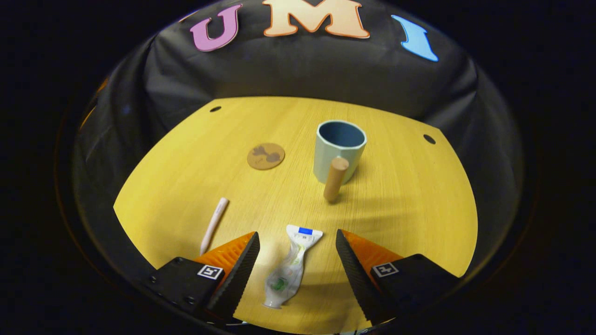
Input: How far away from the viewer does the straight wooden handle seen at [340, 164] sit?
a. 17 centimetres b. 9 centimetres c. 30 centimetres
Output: a
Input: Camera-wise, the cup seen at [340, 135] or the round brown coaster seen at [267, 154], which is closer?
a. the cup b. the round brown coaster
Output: a
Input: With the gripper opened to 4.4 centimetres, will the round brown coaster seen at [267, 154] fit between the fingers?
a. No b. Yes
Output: a
